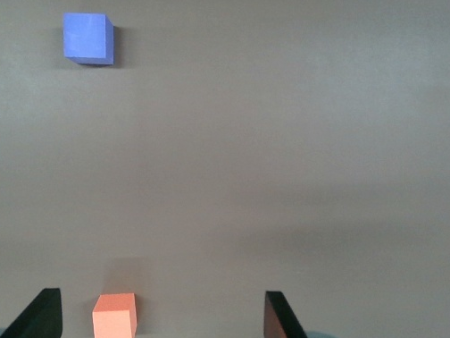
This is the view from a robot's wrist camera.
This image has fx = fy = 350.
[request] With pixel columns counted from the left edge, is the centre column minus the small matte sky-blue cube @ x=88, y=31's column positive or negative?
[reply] Positive.
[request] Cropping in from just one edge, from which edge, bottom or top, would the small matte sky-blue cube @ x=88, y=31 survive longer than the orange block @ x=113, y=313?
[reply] Bottom.
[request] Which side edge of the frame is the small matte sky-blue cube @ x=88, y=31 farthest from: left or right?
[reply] Right.
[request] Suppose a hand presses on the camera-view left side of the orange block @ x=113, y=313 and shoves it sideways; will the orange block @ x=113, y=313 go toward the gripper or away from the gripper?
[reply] Toward the gripper.
